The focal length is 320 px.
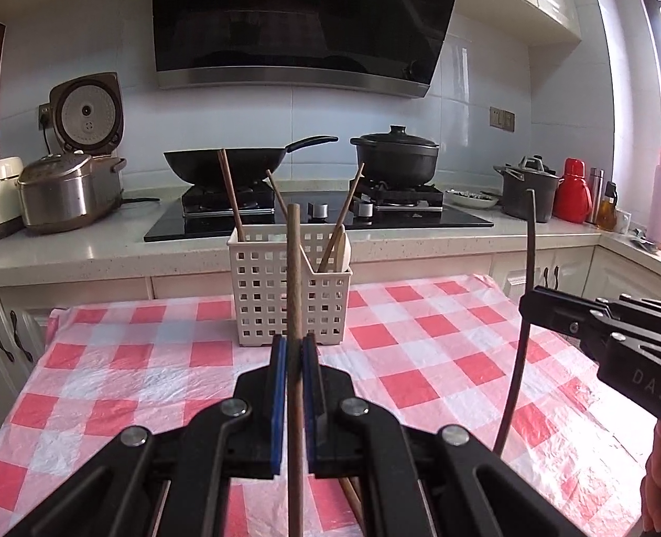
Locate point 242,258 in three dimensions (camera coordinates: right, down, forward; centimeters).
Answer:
(-10.2, -1.1, 36.9)

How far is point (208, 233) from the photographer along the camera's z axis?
0.56m

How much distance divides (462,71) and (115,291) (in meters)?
1.45

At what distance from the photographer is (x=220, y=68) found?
0.79 metres

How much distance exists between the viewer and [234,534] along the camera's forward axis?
0.18 meters

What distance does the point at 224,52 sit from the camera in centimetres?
74.8

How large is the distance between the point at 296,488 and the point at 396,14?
1.10 meters

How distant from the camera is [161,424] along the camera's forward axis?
0.893 ft

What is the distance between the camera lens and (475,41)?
1.07 meters

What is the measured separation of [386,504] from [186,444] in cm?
4.2

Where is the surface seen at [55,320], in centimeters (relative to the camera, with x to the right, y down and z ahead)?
(-49.3, 9.8, 42.4)

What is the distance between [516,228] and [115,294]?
3.090ft

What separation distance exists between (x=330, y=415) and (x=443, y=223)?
0.71 meters

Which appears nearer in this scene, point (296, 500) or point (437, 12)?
point (296, 500)

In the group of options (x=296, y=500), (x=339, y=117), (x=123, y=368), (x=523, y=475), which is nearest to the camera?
(x=296, y=500)

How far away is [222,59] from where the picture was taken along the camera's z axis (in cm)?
76.3

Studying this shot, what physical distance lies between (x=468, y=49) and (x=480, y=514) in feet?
5.10

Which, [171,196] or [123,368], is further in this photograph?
[171,196]

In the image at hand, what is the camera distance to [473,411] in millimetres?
317

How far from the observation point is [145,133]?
2.865 feet

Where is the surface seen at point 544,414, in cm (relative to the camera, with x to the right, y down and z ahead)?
(26.2, 17.2, 29.8)

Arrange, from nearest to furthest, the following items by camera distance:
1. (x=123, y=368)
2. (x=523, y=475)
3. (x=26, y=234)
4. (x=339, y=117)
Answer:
(x=523, y=475) → (x=123, y=368) → (x=26, y=234) → (x=339, y=117)

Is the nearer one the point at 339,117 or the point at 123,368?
the point at 123,368
